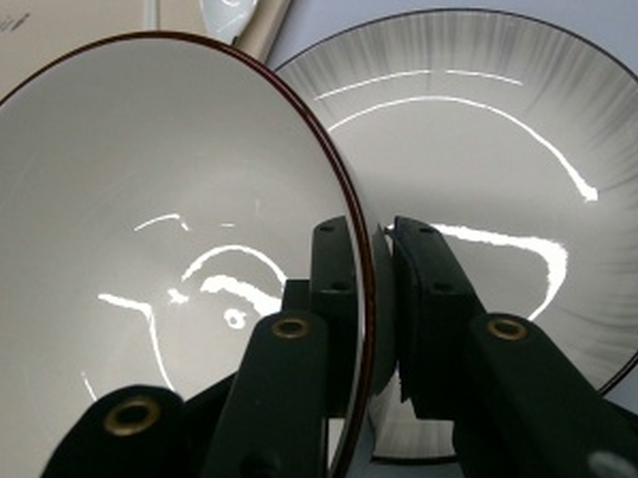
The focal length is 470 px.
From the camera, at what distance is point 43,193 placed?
0.162m

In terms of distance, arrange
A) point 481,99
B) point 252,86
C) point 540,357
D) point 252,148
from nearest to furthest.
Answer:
point 540,357 < point 252,86 < point 252,148 < point 481,99

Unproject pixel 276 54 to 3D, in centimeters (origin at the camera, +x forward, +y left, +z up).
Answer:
(26.7, 2.4, 10.6)

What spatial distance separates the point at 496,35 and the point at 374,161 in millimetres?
72

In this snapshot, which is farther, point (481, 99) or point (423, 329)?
point (481, 99)

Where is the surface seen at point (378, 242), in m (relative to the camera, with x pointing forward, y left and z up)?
(0.089, -0.012, -0.001)

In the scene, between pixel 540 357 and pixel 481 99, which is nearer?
pixel 540 357

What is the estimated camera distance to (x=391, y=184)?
20.2 cm

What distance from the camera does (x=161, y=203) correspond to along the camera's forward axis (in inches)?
6.81

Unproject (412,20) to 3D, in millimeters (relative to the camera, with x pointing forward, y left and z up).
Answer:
(203, -42, 97)

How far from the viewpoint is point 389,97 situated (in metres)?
0.216

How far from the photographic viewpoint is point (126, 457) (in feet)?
0.168

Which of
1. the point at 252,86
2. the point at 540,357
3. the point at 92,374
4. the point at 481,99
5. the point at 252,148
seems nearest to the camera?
the point at 540,357

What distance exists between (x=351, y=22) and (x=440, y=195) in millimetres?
128

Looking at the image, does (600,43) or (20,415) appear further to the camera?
(600,43)

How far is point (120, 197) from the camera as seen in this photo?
17.0 centimetres

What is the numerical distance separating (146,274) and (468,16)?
0.556 ft

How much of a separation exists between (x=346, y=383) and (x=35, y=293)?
14.2cm

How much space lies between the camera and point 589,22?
0.212m

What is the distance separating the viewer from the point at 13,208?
0.520 feet

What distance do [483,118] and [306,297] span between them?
144 mm

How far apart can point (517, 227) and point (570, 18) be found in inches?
4.62

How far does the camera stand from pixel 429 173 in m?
0.198
